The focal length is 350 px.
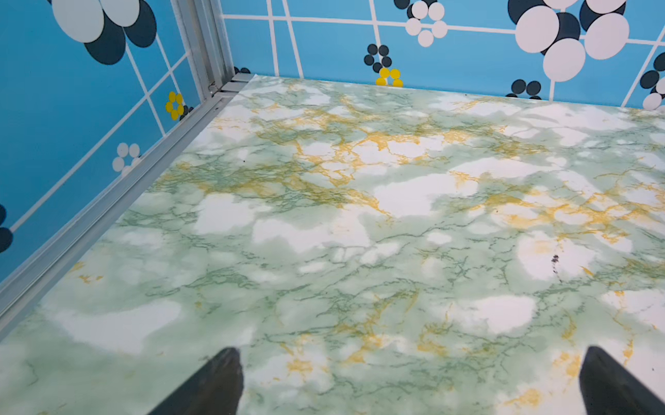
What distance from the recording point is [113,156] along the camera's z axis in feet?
1.26

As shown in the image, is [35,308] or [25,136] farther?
[25,136]

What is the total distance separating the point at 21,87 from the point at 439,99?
373mm

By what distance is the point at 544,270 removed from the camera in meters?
0.23

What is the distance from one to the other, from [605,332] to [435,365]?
0.11 m

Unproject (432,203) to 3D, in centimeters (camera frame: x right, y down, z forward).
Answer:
(8.4, -0.3, 27.9)

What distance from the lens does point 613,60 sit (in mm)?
383

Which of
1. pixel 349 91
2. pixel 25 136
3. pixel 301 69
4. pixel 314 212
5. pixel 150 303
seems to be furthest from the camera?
pixel 301 69

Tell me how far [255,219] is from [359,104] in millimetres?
191

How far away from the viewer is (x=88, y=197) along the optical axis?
14.45 inches

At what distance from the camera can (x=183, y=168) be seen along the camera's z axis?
13.19 inches

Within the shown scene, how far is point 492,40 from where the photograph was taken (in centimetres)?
40.4

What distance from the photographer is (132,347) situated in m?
0.23

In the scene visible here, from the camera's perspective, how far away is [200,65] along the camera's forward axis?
18.84 inches

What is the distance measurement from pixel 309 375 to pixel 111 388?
0.320 feet

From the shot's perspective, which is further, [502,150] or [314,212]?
[502,150]

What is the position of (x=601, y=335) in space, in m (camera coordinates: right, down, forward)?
(0.163, 0.074, 0.189)

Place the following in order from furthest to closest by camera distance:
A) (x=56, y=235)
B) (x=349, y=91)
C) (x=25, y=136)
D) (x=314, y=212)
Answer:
(x=349, y=91)
(x=56, y=235)
(x=25, y=136)
(x=314, y=212)

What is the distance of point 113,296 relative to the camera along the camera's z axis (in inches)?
9.85

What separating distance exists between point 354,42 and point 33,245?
1.183ft

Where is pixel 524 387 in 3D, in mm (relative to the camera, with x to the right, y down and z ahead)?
(103, 91, 179)

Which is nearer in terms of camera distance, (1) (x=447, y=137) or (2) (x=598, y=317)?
(2) (x=598, y=317)

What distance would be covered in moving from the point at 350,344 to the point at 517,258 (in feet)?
0.42
